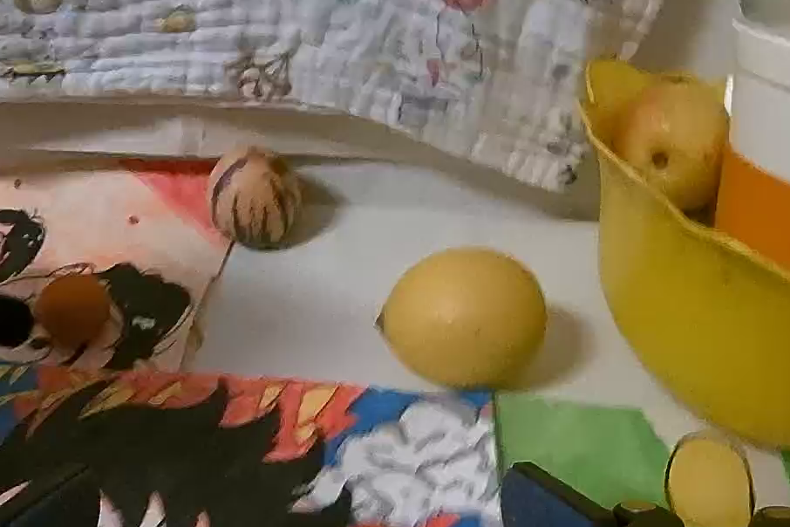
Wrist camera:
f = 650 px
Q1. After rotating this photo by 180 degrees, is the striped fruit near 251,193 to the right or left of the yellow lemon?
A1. right

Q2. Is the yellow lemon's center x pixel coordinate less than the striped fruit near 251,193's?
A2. no

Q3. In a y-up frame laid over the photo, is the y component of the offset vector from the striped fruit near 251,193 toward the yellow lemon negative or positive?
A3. negative

